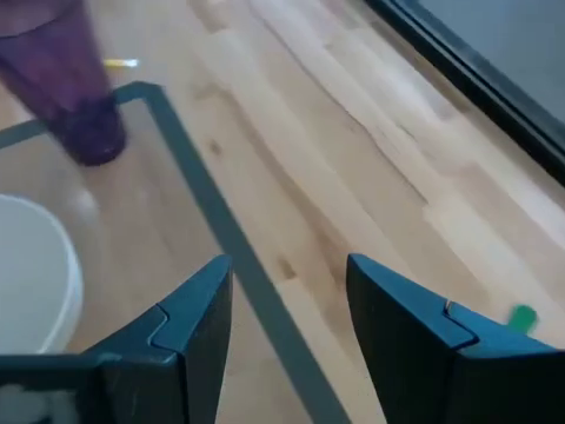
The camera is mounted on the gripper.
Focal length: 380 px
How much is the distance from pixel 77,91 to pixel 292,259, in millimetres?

It's about 220 mm.

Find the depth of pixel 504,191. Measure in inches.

Estimated at 14.7 in.

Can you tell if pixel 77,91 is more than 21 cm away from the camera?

Yes.

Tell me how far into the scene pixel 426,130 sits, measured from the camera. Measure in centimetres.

Somewhere near 40.7 cm.

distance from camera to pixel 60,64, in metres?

0.261 m.

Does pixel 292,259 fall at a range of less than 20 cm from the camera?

No.

